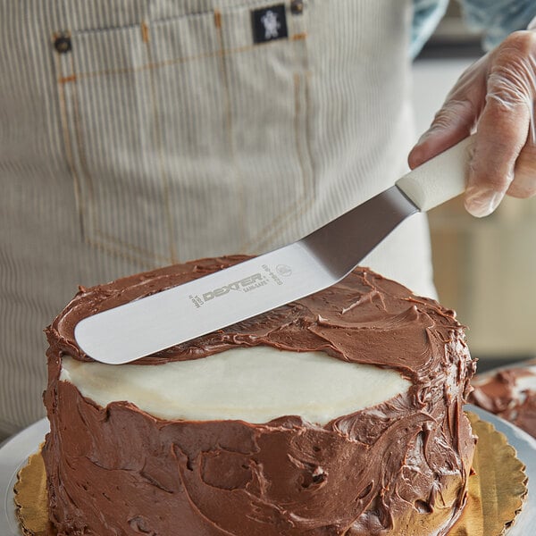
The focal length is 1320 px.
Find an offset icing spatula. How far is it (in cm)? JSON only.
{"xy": [270, 272], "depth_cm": 76.1}
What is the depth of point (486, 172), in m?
0.795
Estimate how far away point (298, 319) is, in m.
0.748
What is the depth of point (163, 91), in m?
0.958
